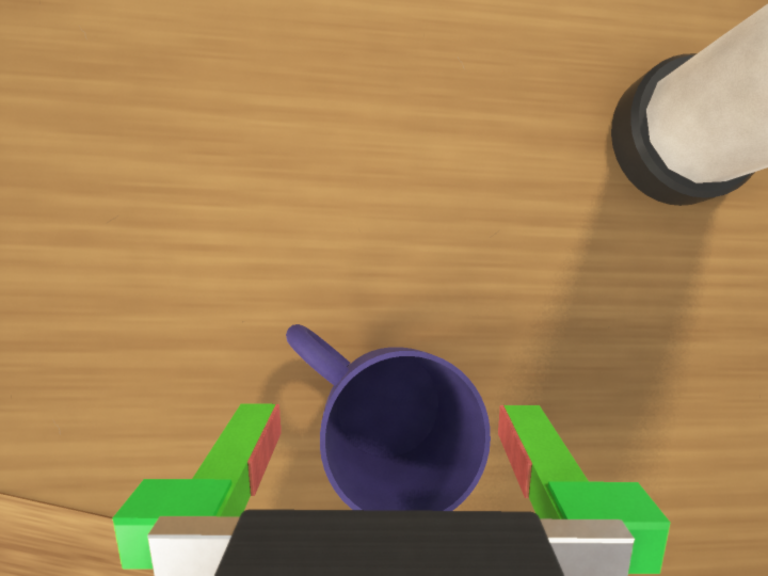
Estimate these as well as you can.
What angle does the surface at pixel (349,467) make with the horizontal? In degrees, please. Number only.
86

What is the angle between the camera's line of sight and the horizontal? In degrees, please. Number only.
83

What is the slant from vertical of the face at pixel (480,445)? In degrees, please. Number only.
2

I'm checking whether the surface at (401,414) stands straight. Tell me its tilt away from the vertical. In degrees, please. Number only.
90

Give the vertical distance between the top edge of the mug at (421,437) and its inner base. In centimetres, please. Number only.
6.8

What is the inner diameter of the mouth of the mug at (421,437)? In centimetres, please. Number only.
6.8

